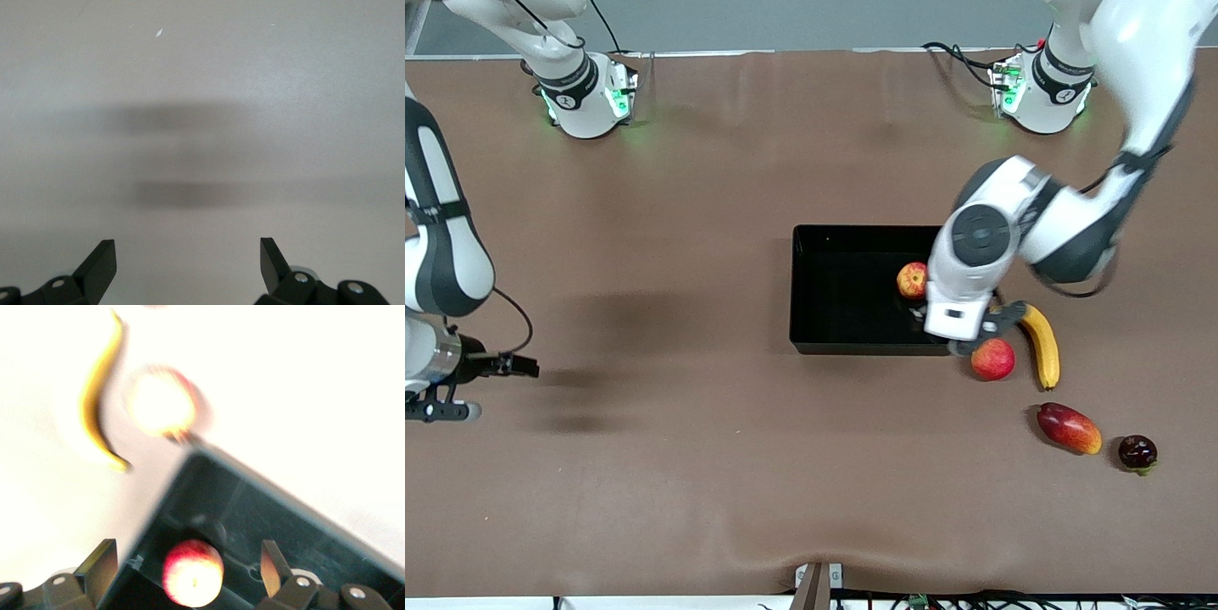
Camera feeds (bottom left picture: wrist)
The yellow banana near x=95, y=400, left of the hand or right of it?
Left
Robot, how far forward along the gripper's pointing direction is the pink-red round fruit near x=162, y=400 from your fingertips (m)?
0.088 m
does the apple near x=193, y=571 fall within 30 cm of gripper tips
Yes
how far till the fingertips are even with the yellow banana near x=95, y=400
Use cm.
16.9 cm
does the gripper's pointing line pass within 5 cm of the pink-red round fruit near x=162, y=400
No
